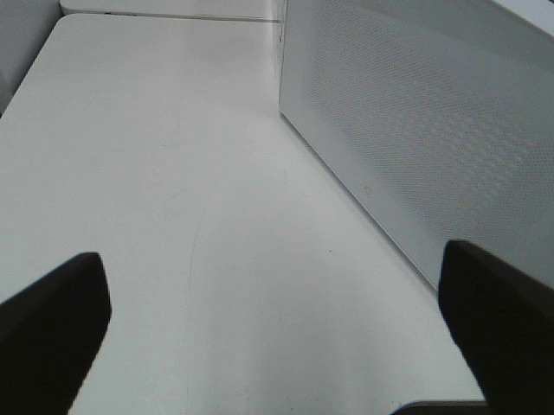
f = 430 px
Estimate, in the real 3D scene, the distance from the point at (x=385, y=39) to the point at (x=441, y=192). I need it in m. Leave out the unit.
0.130

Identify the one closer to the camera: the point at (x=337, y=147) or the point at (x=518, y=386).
point at (x=518, y=386)

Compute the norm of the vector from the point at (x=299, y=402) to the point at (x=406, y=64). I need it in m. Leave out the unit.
0.274

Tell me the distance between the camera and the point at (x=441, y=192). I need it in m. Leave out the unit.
0.346

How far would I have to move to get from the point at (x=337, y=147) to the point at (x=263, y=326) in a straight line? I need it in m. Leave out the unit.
0.200

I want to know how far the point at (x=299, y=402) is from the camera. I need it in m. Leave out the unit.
0.332

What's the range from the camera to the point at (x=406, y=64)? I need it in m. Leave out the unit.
0.331

